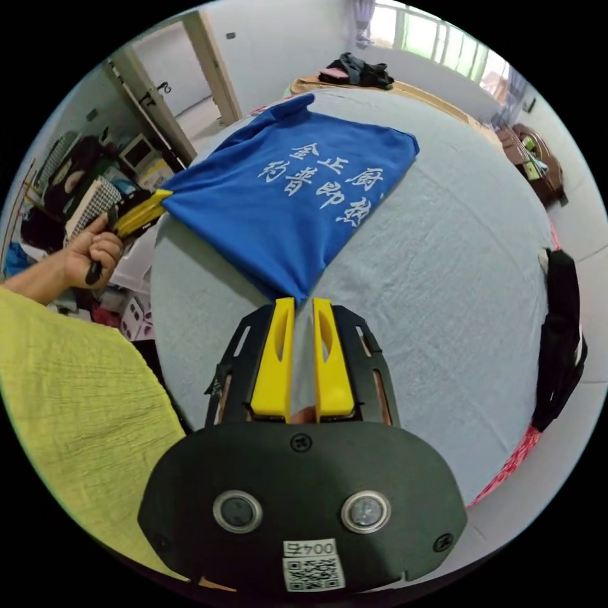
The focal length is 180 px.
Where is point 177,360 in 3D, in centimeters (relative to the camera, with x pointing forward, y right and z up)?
(25.3, -22.3, -8.9)

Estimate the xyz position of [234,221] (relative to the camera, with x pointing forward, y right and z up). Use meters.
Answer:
(0.270, -0.124, 0.150)

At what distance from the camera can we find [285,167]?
0.940ft

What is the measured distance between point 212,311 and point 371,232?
291 mm

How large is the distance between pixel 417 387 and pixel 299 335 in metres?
0.198

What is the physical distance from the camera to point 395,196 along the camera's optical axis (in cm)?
27.9

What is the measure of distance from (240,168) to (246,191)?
0.261 ft

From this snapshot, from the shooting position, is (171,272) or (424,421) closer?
(424,421)

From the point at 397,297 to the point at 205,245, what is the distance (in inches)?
13.35

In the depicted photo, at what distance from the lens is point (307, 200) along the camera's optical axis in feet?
0.884

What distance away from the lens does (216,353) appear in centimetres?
24.9

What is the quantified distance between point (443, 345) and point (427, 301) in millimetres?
77

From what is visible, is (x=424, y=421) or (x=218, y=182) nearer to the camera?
(x=424, y=421)

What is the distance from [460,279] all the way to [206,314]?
44.5 centimetres

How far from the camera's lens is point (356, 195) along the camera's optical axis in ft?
0.875

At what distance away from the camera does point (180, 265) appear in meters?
0.281

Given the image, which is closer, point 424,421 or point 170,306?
point 424,421

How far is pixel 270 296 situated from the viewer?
0.252 m

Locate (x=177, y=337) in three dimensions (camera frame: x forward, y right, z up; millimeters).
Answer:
(260, -224, -50)

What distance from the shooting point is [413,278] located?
252 millimetres

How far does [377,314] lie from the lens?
0.811 feet
